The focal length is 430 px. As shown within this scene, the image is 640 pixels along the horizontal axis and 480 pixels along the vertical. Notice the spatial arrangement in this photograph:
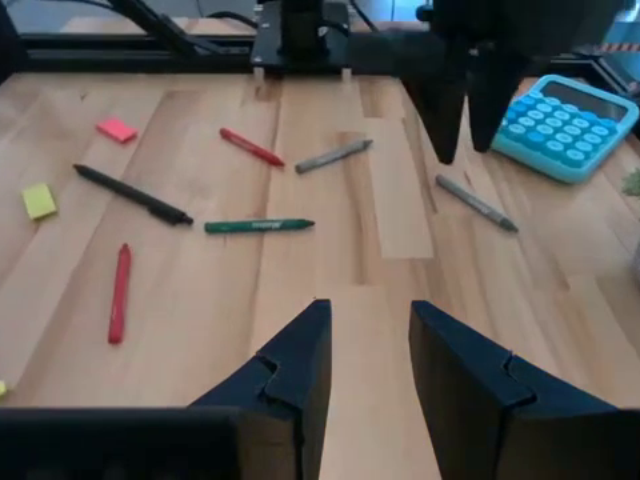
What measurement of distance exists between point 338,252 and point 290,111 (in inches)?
8.56

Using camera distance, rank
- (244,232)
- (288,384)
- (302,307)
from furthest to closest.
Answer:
1. (244,232)
2. (302,307)
3. (288,384)

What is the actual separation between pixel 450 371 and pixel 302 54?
524 mm

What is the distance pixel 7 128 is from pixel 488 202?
1.597 feet

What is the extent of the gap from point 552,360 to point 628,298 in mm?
90

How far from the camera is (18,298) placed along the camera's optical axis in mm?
309

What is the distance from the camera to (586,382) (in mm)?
262

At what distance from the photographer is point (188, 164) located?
1.363 feet

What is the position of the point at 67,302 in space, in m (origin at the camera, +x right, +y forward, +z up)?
(-0.175, 0.306, -0.043)

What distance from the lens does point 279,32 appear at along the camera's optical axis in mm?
577

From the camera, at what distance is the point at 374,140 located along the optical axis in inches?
17.54

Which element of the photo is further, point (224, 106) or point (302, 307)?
point (224, 106)

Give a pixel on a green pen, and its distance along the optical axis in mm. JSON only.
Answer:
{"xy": [260, 226], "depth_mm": 352}

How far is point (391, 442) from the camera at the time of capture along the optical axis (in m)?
0.239

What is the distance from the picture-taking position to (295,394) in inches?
2.43

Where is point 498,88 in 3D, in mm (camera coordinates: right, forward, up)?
(129, 310, 110)

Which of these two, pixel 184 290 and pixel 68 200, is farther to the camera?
pixel 68 200

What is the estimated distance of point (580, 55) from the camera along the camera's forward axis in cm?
54.4
